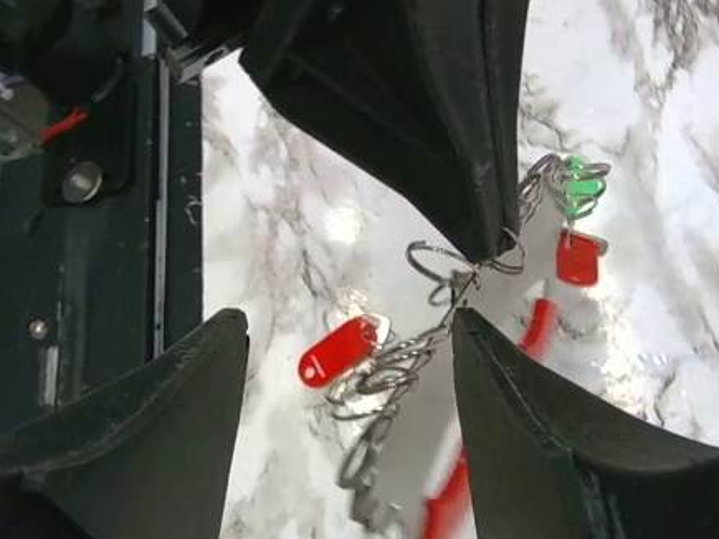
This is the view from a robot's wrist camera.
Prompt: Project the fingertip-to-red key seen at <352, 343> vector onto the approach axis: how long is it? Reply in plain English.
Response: Along where the gripper points, the separation between its tips and the red key seen at <352, 343> is 100 mm.

